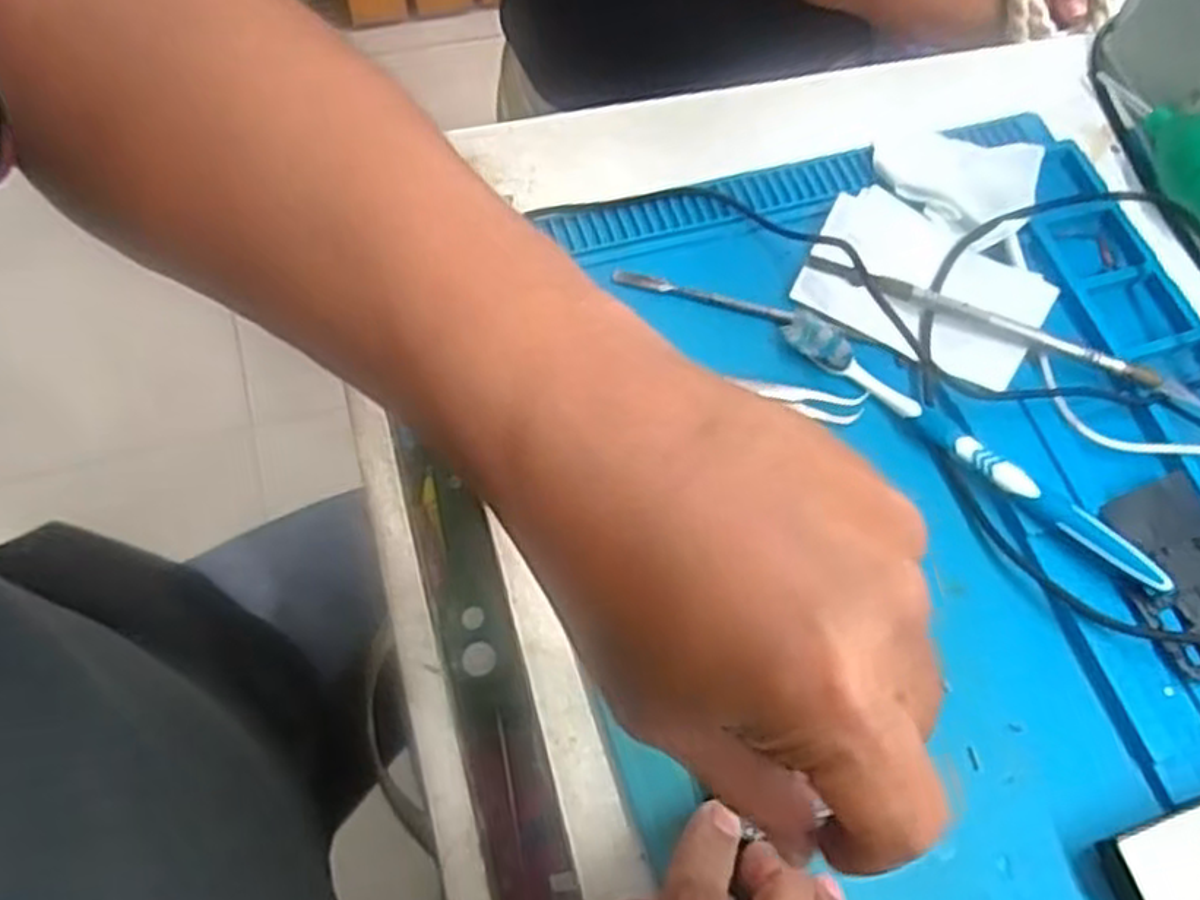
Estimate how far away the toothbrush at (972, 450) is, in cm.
41.6
